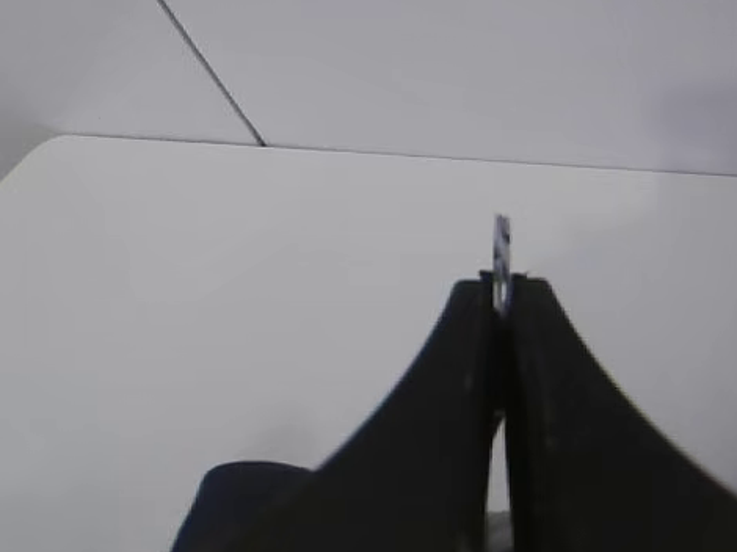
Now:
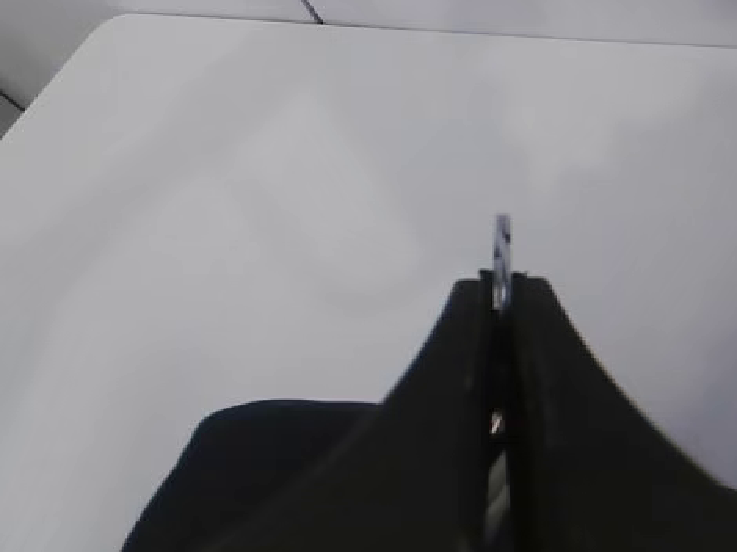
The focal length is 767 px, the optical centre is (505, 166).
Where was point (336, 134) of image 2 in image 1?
[274, 254]
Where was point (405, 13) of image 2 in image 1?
[347, 136]
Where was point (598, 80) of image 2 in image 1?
[532, 200]
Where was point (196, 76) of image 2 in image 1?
[134, 197]
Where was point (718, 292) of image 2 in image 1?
[650, 408]
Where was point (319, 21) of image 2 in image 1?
[261, 143]
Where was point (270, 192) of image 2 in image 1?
[203, 314]
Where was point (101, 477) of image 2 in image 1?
out of view
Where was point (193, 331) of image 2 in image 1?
[113, 463]
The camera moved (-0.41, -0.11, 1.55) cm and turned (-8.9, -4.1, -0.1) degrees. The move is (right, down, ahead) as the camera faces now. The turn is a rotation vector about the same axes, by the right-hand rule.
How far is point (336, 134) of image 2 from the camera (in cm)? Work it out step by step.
Match in image 1: (274, 254)
Lens distortion: small
Corrected for the turn = (274, 254) rotated by (8.9, 4.1, 0.1) degrees = (334, 134)
Parallax in x = 334 − 336 = -2 px, too small to triangulate
Depth ≈ 51.4 cm
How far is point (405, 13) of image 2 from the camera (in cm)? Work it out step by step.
Match in image 1: (347, 136)
Lens distortion: small
Corrected for the turn = (347, 136) rotated by (8.9, 4.1, 0.1) degrees = (401, 16)
Parallax in x = 401 − 405 = -4 px, too small to triangulate
Depth ≈ 54.3 cm
